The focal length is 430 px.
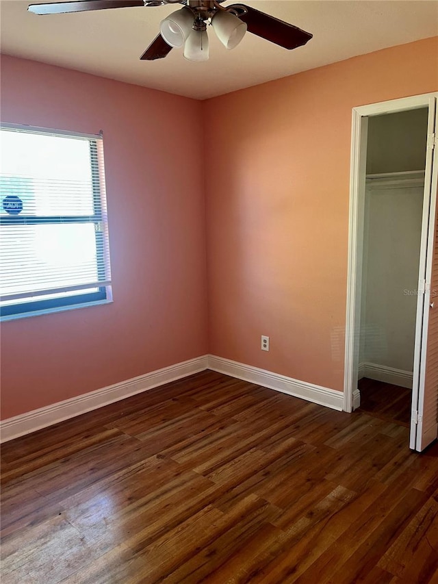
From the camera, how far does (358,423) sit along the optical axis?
3072mm

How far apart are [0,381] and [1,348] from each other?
8.7 inches

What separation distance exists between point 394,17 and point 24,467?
10.8ft

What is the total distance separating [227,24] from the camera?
1.64 m

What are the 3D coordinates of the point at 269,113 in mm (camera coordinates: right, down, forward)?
(406, -1416, 3420)

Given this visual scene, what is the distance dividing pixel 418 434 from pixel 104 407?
228 centimetres

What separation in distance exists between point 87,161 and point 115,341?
1409 mm

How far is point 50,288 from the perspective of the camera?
3.04m

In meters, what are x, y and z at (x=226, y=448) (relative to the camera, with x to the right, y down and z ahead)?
(0.05, 1.01, 2.79)

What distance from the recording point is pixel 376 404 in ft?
11.1

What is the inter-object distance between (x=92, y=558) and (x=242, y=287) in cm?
244

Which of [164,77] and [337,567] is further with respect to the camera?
[164,77]

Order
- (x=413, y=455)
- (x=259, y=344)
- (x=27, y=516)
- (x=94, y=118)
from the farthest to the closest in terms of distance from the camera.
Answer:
(x=259, y=344)
(x=94, y=118)
(x=413, y=455)
(x=27, y=516)

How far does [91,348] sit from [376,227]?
2.55 metres

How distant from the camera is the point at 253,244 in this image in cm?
371

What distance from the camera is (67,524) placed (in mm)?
2133

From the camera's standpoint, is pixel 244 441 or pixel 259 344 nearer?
pixel 244 441

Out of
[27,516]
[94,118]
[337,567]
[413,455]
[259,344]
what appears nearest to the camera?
[337,567]

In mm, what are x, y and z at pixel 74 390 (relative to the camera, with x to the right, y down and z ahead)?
(-1095, 746, 3252)

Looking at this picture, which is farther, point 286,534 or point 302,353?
point 302,353

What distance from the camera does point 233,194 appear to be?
3801 millimetres

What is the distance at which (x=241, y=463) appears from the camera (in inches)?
103

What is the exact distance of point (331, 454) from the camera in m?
2.68
